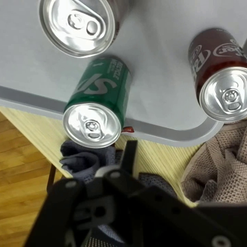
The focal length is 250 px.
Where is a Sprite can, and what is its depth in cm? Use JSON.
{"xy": [98, 99], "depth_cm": 22.1}
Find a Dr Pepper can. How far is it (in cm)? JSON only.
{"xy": [228, 76], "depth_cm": 20.3}
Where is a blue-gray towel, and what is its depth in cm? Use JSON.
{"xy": [84, 159], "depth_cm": 36.4}
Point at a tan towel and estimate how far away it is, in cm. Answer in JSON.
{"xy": [246, 161], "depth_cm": 33.3}
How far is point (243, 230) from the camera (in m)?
0.081
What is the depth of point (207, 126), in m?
0.351
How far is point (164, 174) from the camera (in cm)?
42.4
